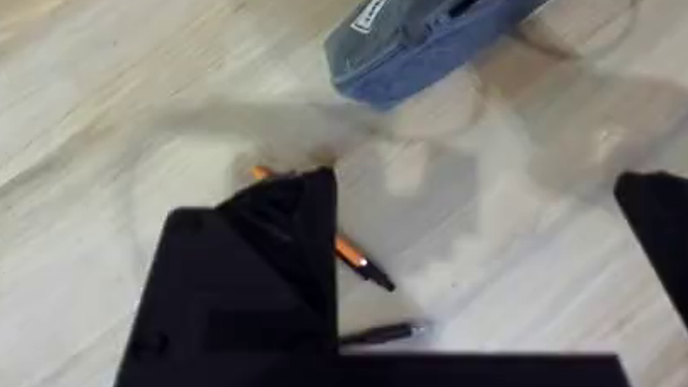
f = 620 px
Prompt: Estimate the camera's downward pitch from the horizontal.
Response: about 84°

